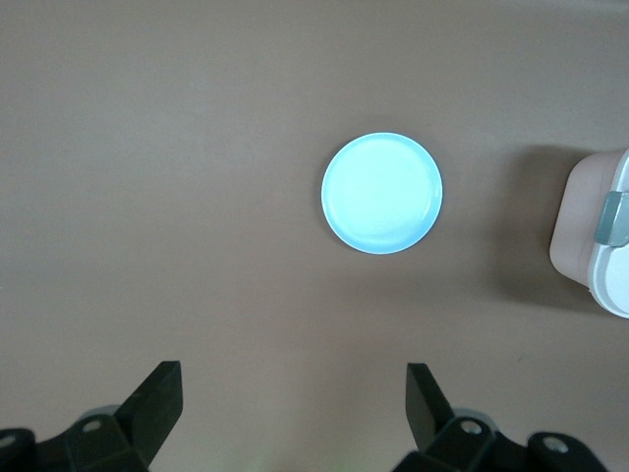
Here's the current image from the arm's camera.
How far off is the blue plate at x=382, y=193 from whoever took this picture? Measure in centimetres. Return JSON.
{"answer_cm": 60.0}
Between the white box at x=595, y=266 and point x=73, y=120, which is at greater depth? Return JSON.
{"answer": "point x=73, y=120"}
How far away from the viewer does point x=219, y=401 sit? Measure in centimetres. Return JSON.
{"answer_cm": 66.1}
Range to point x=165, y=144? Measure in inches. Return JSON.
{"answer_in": 23.3}
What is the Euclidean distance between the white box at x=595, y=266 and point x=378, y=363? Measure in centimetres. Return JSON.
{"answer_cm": 34.8}
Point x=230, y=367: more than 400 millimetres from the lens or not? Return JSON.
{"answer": true}
